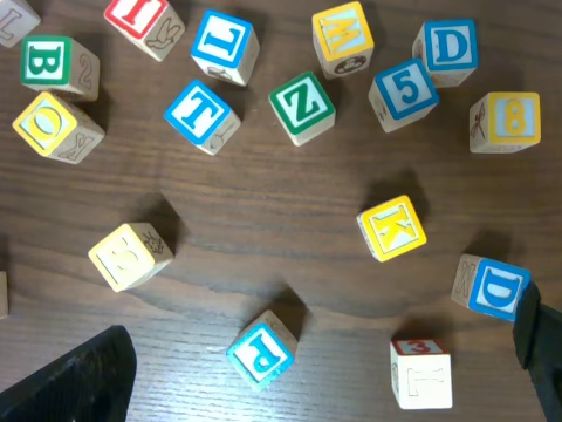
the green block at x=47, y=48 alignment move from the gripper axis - Left by 0.162 metres / up by 0.065 metres
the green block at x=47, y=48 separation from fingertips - 0.245 metres
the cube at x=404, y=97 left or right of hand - Right
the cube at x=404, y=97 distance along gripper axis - 0.156 metres
